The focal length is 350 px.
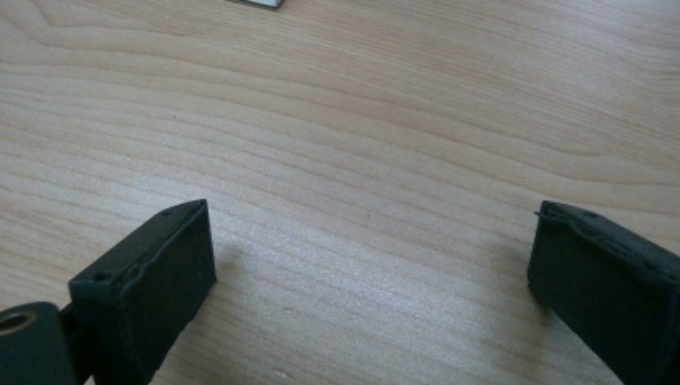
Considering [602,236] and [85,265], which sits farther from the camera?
[85,265]

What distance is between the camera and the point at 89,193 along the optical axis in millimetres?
110

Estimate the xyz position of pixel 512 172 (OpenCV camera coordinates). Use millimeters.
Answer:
(56, -6, 112)

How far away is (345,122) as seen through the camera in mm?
121

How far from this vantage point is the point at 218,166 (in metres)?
0.114

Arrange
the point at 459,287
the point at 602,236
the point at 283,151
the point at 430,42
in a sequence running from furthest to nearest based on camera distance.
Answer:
the point at 430,42 > the point at 283,151 > the point at 459,287 > the point at 602,236

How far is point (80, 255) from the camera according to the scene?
10.1cm

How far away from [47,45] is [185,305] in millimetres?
137

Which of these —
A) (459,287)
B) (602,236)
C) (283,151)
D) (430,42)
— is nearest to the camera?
(602,236)

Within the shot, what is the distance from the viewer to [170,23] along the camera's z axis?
0.146 metres

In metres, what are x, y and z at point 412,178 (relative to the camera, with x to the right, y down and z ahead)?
(0.023, -0.004, 0.111)

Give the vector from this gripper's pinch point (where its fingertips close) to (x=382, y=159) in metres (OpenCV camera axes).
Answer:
(0.005, -0.017, 0.002)

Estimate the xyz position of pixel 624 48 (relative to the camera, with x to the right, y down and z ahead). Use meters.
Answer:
(0.112, -0.056, 0.136)

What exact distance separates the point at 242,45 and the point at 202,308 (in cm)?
10.1

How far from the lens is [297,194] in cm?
10.9

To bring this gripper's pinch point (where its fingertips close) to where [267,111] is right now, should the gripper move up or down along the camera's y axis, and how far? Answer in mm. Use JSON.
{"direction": "up", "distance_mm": 35}

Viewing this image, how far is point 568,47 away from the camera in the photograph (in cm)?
13.7

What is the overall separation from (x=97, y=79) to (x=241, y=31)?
5.8cm

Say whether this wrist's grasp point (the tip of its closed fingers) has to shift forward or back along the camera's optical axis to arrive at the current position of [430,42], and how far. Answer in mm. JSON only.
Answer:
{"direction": "forward", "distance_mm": 26}

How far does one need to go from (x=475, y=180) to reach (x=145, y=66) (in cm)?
12.9

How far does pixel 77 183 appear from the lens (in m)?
0.111

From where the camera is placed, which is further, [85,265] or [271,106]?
[271,106]

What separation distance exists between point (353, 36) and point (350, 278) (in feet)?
0.320

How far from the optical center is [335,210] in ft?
0.349

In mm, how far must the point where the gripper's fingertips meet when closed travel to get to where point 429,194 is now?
20
